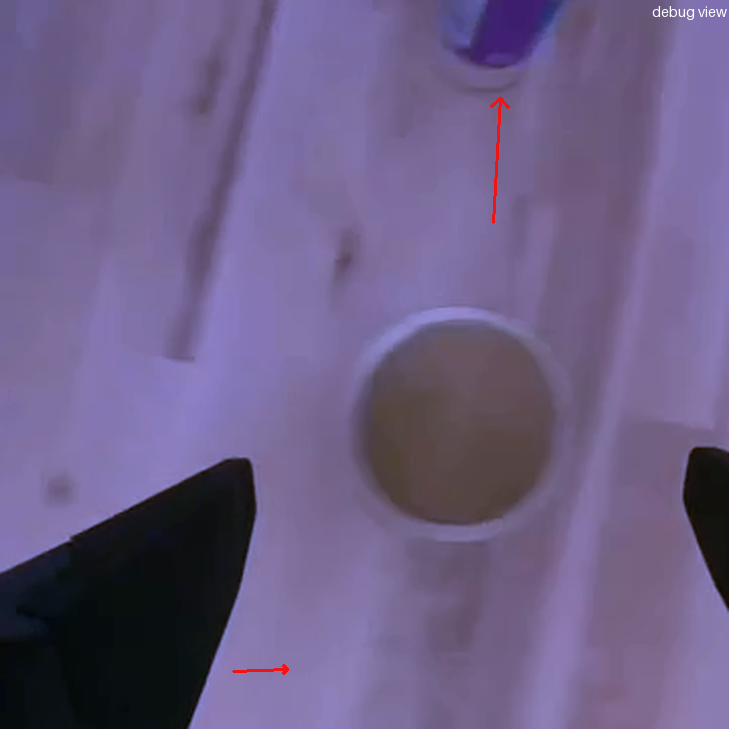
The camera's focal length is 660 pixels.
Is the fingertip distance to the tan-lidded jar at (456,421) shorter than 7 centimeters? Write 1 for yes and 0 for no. 1
